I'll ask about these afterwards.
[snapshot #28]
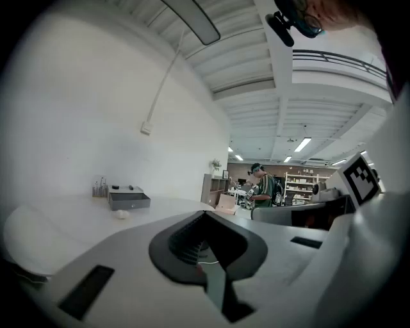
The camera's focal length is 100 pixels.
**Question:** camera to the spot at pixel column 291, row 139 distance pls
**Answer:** About 7.5 ft

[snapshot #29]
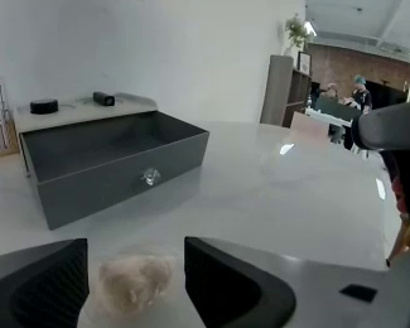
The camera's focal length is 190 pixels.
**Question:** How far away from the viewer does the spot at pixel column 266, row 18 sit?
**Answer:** About 2.8 ft

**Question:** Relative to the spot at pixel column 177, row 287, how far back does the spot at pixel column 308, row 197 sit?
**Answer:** About 0.5 ft

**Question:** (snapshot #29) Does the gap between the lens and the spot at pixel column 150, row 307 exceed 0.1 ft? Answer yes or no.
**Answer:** Yes

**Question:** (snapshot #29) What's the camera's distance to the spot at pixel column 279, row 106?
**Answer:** About 3.6 ft

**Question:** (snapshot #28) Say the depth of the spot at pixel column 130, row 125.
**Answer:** About 2.0 ft

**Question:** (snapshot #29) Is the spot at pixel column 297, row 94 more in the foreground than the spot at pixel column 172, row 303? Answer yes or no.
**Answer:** No

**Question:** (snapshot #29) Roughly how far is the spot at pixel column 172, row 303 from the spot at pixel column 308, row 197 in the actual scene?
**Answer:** About 0.8 ft

